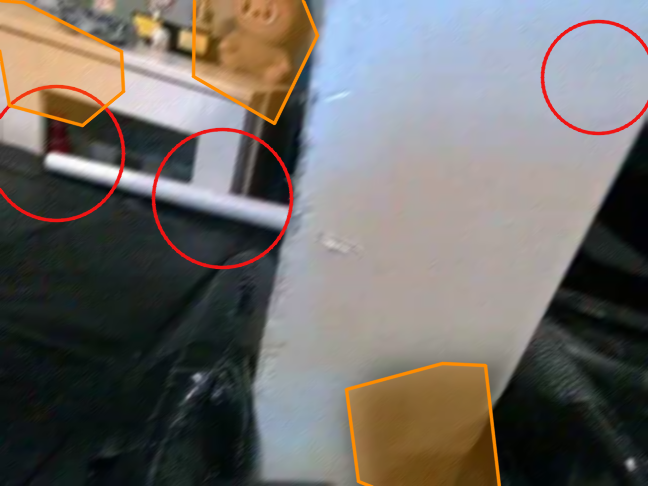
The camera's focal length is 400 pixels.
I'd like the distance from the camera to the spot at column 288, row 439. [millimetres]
73
